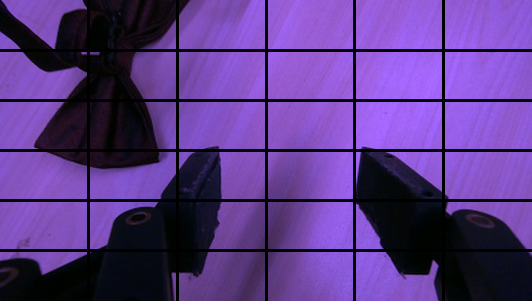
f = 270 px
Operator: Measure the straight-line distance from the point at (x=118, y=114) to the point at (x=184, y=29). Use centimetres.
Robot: approx. 6.4 centimeters
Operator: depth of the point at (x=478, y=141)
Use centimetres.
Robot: approx. 15.8 centimeters
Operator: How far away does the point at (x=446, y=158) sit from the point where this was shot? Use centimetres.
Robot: approx. 15.6 centimeters
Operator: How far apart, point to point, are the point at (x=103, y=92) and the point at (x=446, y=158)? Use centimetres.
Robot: approx. 19.2 centimeters
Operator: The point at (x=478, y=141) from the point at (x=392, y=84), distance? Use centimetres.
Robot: approx. 6.0 centimeters
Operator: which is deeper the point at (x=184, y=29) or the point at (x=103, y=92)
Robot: the point at (x=184, y=29)
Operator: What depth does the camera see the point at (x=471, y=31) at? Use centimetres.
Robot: approx. 16.7 centimeters
